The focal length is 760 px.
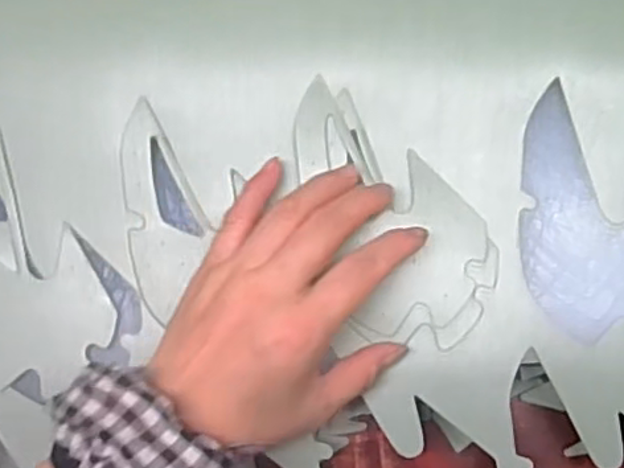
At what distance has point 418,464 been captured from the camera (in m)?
0.421

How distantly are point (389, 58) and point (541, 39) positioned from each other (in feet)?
0.247

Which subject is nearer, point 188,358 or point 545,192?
point 188,358

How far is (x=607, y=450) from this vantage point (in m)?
0.371

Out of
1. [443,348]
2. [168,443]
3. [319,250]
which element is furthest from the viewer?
[443,348]

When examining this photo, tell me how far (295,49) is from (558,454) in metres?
0.261

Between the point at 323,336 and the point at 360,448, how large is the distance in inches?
4.92

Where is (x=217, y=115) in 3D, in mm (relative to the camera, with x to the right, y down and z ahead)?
(-46, -57, 404)

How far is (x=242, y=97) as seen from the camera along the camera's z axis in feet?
1.324

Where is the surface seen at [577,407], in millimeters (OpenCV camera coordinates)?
(136, 89, 372)

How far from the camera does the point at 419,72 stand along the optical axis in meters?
0.393

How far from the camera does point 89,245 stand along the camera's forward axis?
0.408 m

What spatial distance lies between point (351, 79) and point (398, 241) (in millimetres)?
91

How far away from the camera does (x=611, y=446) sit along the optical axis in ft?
1.219

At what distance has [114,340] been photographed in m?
0.401

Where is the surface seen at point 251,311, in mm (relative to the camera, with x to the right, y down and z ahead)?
(-26, 35, 337)

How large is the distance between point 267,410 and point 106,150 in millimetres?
162

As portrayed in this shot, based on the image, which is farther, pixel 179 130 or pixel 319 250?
pixel 179 130

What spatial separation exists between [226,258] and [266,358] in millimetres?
54

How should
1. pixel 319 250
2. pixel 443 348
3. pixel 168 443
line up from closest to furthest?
pixel 168 443 < pixel 319 250 < pixel 443 348

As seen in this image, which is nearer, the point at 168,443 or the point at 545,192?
the point at 168,443

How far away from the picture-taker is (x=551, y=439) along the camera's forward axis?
16.27 inches

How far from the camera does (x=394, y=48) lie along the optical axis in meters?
0.394
